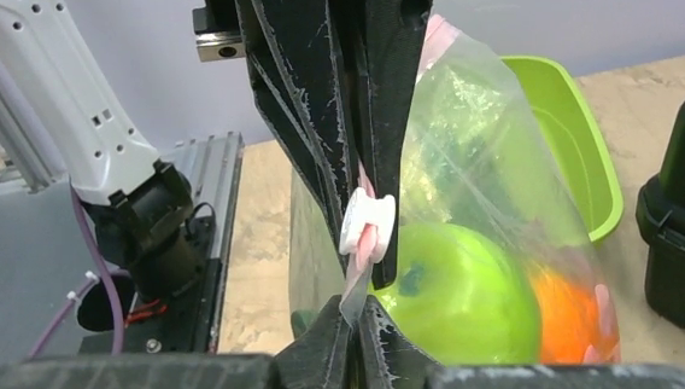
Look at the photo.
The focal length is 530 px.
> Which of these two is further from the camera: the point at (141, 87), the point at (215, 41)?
The point at (141, 87)
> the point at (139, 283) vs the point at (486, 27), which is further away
The point at (486, 27)
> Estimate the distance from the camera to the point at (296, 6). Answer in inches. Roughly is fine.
Roughly 5 inches
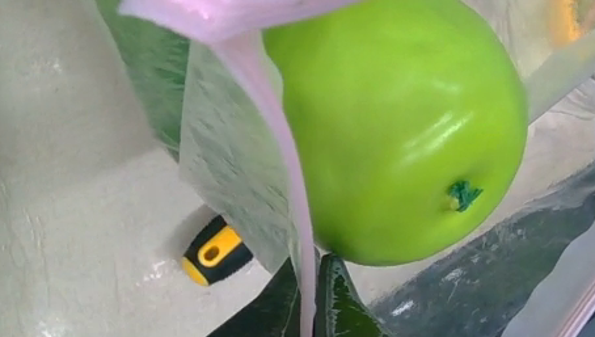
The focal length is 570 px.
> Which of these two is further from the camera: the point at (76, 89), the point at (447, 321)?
The point at (447, 321)
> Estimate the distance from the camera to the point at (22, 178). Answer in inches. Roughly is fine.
Roughly 11 inches
